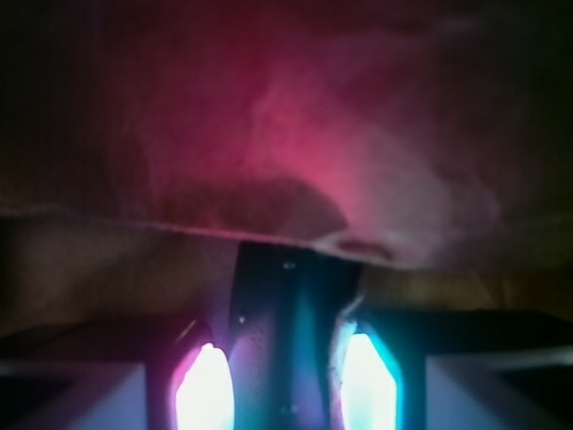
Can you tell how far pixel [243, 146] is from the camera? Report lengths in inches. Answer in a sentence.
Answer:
Pixel [243, 146] is at a depth of 3.0 inches.
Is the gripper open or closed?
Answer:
It looks at least partly open, with a gap between its two sides.
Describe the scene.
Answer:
This is a dim, blurry close-up with a wrinkled, paper-like sheet lit pink across the top and a brownish surface below it. Two very bright glowing spots with pink and cyan edges sit near the bottom, with dark parts around them.
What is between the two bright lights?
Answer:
A dark, upright shape with a bluish tint is between the two bright lights.
